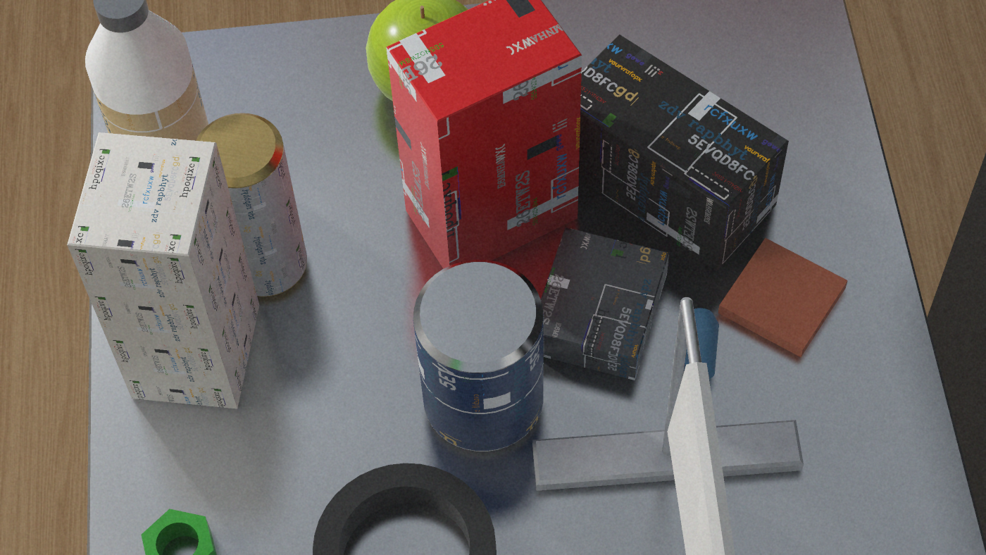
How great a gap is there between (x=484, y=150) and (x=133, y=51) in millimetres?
217

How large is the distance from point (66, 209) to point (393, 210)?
100.4cm

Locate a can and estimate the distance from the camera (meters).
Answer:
(261,199), 1.091 meters

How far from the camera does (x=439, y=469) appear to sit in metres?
1.095

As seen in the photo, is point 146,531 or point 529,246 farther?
point 529,246

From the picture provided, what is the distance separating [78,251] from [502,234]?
0.289m

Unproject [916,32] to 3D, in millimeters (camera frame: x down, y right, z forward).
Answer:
(-295, 509, 2229)

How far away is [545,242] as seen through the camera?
1.203 metres

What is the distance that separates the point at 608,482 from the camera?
1109 mm

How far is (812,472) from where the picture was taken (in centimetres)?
111.5

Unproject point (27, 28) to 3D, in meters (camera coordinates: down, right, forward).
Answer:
(-0.304, -0.569, 2.266)

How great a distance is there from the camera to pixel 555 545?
1095mm

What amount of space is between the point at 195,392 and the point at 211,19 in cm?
120.8

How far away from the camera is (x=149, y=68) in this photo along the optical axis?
1.109 meters

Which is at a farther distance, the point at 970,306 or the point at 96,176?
the point at 970,306

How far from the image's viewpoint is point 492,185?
3.687 ft

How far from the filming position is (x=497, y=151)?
1.097 m

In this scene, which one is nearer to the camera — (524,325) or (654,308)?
(524,325)
